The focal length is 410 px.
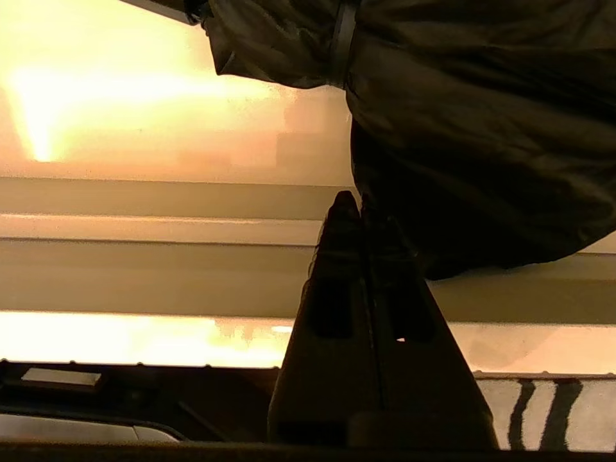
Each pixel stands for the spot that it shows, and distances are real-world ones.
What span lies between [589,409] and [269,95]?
27.03 inches

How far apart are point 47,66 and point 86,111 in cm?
3.0

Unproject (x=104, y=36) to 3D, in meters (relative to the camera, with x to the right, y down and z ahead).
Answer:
(-0.102, -0.098, 0.210)

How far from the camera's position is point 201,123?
0.722 feet

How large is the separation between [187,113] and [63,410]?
1.030 feet

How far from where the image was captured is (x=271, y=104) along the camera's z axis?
0.714 ft

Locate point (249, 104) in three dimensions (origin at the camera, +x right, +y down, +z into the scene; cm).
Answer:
(-3.1, -6.6, 21.8)

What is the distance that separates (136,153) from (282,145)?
0.262 feet

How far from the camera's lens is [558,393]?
0.606 metres

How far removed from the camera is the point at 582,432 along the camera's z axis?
621 millimetres

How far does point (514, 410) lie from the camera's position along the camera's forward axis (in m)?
0.617

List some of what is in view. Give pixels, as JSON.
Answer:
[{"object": "umbrella", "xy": [516, 128]}]

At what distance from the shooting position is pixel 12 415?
37.2 cm

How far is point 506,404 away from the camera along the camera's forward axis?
0.616m

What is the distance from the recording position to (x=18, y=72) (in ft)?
0.723
